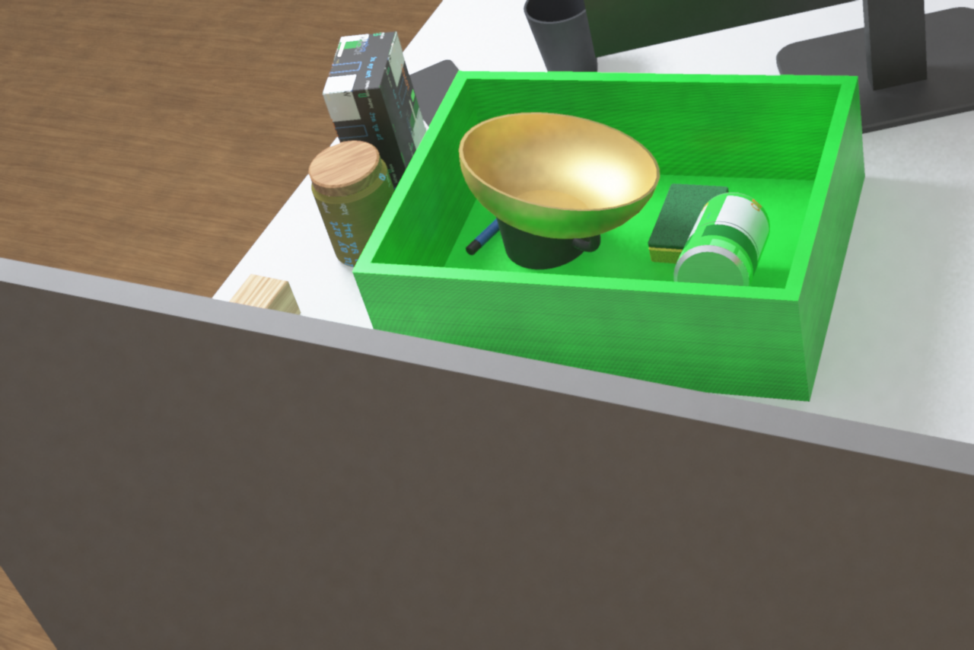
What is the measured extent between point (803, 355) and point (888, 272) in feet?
0.590

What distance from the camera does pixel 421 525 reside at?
1.086 meters

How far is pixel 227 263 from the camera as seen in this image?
2955 mm

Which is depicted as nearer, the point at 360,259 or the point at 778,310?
the point at 778,310

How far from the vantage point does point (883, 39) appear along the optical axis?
5.311 feet

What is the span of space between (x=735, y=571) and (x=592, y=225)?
51.3cm

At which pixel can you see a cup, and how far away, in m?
[561,34], 1.736 m

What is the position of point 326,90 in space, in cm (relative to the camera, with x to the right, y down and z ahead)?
(-16.0, -23.3, 161.4)

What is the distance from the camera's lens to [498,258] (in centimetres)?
160.9

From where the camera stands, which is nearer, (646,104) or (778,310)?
(778,310)

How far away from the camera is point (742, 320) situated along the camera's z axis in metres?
1.347

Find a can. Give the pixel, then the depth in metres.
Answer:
(725, 242), 1.402 metres

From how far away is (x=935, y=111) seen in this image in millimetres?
1617

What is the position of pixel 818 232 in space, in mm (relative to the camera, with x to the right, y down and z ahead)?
(280, -78, 1373)

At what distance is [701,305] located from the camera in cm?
134.9

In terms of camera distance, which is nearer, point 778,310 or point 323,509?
point 323,509

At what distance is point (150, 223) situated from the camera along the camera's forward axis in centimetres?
309.4

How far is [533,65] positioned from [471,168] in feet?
1.262

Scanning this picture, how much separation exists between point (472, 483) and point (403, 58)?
765mm
